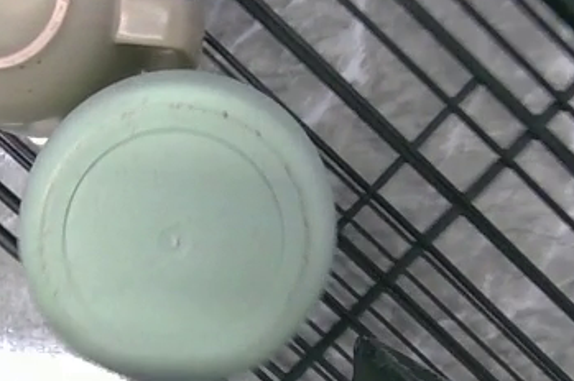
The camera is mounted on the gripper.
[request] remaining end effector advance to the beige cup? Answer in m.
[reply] The gripper's remaining advance to be level with the beige cup is 0.063 m.
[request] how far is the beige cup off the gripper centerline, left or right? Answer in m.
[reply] Lining my fingers up with the beige cup takes a sideways move of 0.036 m left.
